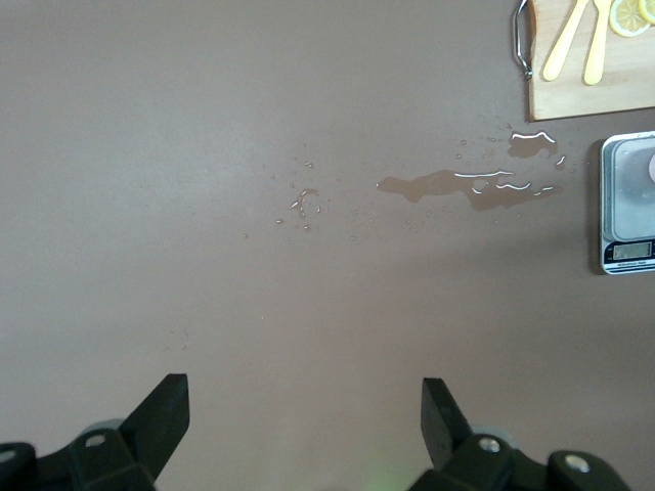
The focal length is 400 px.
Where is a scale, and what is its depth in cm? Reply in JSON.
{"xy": [626, 153], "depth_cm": 54.1}
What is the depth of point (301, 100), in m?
0.574
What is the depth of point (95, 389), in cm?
66.3
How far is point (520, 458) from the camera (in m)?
0.106
